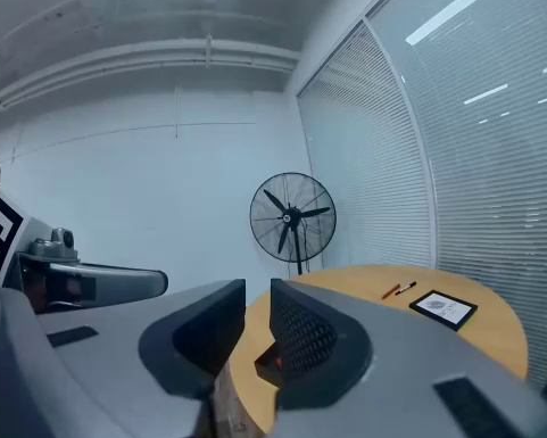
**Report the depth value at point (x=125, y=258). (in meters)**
around 1.29 m

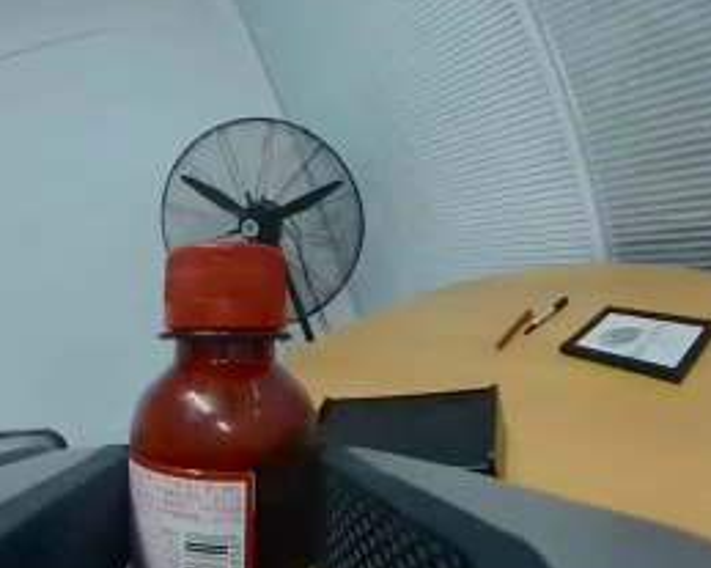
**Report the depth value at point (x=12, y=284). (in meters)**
around 1.22 m

